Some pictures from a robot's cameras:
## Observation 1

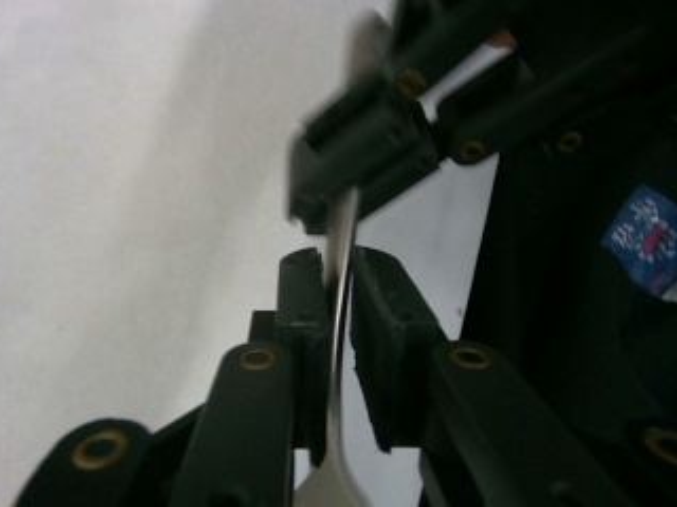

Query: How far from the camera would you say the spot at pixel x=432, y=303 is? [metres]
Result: I'd estimate 0.186 m.
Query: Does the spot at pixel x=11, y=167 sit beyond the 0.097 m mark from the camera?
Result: yes
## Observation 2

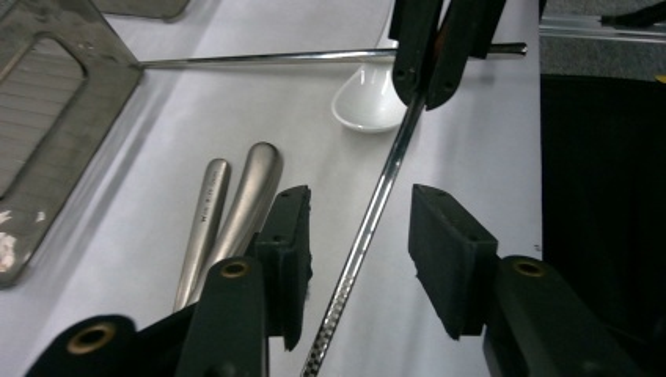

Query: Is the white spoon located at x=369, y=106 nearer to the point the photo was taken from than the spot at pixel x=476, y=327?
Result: no
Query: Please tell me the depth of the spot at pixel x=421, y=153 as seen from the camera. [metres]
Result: I'd estimate 0.180 m.
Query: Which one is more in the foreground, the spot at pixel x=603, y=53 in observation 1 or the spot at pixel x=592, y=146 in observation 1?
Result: the spot at pixel x=603, y=53 in observation 1
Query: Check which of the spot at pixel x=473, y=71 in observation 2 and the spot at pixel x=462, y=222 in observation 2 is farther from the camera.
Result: My answer is the spot at pixel x=473, y=71 in observation 2.
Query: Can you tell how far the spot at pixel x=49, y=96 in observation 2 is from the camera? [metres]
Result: It's 0.167 m away.
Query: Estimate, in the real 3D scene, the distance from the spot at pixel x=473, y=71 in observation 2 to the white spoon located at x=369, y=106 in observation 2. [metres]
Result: I get 0.068 m.
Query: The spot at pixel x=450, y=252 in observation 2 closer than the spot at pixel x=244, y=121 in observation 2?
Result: yes
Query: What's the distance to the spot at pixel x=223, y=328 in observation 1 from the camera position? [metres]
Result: 0.166 m from the camera.
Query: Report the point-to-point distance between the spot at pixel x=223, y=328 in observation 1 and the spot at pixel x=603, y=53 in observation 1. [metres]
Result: Close to 0.136 m.
